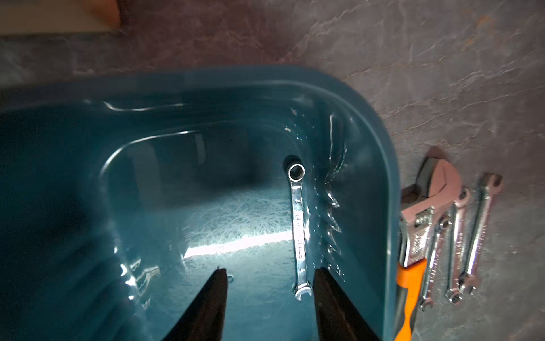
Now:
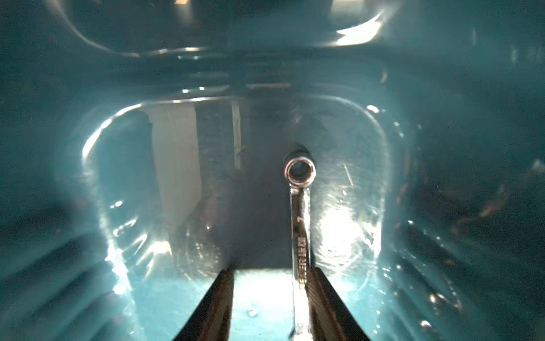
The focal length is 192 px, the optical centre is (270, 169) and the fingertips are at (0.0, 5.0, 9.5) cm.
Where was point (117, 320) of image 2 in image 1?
[132, 321]
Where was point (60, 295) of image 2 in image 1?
[95, 303]
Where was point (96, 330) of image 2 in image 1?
[118, 327]
